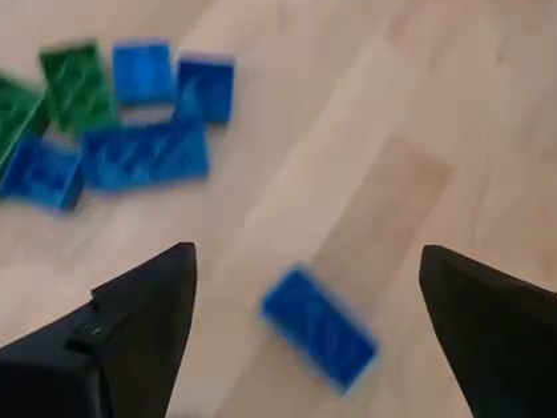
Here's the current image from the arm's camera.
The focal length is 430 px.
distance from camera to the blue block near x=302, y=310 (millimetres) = 232
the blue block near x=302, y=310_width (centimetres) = 2.9
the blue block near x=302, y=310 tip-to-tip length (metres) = 0.064
